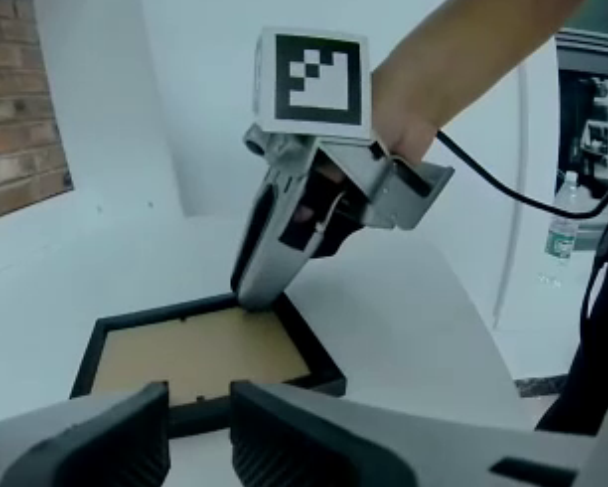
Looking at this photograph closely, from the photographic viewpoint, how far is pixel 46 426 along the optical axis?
5.3 cm

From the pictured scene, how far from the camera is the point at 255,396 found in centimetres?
9.9

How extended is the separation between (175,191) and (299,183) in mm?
370

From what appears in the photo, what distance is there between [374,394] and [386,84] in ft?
0.636

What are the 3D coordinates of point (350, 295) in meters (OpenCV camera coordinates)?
(0.041, 0.044, 0.270)

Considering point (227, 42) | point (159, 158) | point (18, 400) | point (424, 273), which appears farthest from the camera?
point (227, 42)

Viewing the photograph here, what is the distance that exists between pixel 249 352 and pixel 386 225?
5.31 inches

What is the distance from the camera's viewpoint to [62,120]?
429mm

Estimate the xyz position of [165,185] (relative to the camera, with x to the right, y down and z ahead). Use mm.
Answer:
(-235, -102, 476)

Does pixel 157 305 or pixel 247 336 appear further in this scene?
pixel 157 305

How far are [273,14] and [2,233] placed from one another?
2.202 feet

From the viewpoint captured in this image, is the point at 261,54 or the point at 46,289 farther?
the point at 46,289

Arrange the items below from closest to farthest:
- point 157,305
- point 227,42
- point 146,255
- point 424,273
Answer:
point 157,305
point 424,273
point 146,255
point 227,42

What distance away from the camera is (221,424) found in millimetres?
144

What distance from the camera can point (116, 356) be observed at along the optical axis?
17.0 cm

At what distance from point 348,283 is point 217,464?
0.195 metres

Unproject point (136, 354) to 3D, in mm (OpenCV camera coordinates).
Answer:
(-109, 78, 174)

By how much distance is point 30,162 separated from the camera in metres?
0.437

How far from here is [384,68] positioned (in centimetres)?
19.8

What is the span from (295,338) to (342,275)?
117mm

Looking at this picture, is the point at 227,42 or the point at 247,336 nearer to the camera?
the point at 247,336

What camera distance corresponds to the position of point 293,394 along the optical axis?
10.1 cm

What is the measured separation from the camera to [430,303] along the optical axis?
256 millimetres
